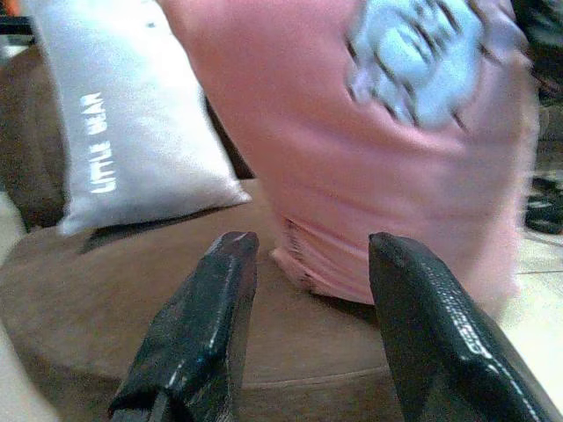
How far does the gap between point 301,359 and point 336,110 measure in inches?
9.32

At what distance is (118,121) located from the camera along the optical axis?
0.487m

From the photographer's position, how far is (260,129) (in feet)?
0.880

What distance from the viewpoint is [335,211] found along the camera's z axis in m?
0.285

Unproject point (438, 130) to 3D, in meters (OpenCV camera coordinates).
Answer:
(0.095, -0.051, 0.222)

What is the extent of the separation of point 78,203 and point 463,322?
19.39 inches

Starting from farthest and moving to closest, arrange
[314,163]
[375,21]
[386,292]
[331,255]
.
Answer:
[331,255] → [314,163] → [375,21] → [386,292]

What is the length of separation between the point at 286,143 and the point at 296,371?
216mm

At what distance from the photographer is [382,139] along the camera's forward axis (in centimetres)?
22.9

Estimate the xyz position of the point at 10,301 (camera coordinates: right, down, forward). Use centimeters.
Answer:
(-32.9, 10.6, 42.3)

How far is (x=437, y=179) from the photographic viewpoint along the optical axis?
9.55 inches

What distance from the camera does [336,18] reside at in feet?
0.690

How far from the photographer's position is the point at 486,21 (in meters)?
0.198

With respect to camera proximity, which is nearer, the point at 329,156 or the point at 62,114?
the point at 329,156

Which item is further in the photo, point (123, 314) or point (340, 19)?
point (123, 314)

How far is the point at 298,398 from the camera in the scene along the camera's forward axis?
339mm

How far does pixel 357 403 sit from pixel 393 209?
20.6cm

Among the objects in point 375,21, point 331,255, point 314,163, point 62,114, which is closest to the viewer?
point 375,21

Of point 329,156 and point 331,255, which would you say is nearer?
point 329,156

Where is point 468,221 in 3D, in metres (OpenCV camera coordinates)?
(0.139, 0.007, 0.274)

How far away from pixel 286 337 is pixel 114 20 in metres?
0.521

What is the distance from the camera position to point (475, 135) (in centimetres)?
22.5

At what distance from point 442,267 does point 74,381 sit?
0.421 metres
